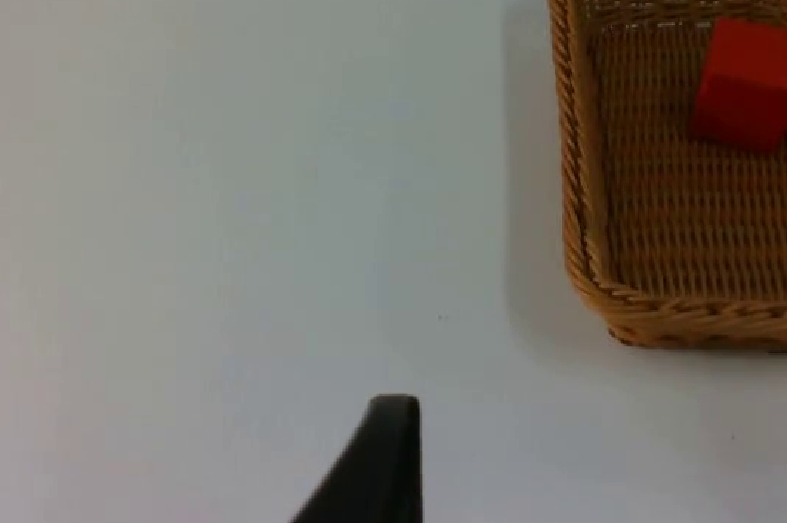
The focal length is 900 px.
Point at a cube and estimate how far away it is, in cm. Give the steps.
Position in the image: (753, 71)
Edge pixels: (738, 146), (765, 25)
Span in the image = √((765 − 738)² + (146 − 25)²) = 124 px
Physical span ≈ 6.8 cm
Distance from the camera = focal length × physical span ÷ span in the image = 900 × 6.8 ÷ 124 = 49.4 cm
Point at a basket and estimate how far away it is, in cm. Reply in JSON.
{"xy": [700, 243], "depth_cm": 48.0}
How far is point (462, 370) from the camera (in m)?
0.446
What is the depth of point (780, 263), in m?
0.472
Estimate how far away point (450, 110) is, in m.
0.565
